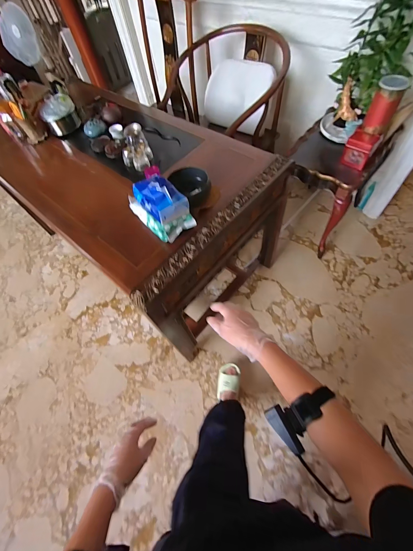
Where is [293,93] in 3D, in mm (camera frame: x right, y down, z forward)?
(599, -1243, 1701)

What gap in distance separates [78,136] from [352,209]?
6.367ft

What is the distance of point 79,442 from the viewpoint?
1248 mm

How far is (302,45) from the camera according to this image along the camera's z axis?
1.47 metres

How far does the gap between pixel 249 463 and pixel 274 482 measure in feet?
0.41

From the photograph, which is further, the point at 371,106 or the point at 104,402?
the point at 104,402

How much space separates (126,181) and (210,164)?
0.36 meters

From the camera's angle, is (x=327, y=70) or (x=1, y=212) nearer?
(x=327, y=70)

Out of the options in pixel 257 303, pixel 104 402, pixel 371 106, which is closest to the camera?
pixel 371 106

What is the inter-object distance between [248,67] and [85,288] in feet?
5.55

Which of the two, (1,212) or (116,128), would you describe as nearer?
(116,128)

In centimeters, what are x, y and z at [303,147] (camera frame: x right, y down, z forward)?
(53.9, -71.3, 138.7)

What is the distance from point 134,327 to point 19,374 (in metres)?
0.69

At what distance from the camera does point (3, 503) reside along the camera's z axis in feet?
3.81

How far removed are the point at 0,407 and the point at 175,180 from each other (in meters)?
1.54

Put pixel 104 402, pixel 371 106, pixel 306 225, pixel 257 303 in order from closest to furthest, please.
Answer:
pixel 371 106 < pixel 104 402 < pixel 257 303 < pixel 306 225

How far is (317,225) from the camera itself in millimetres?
1882

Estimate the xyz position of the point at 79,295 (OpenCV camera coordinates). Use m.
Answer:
(-0.860, 0.135, 1.687)

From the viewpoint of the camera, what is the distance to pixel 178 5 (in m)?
1.43

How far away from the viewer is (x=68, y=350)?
1499 millimetres

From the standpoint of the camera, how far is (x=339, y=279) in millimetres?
1627

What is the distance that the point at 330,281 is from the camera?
1567 mm

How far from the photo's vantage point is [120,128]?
1.19 m
